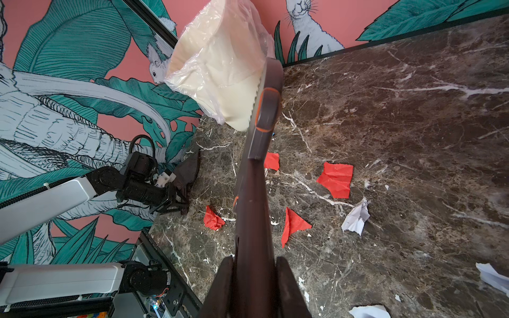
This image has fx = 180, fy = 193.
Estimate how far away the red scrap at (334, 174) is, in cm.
36.0
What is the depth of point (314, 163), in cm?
41.5
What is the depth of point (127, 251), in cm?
76.1
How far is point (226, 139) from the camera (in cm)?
66.1
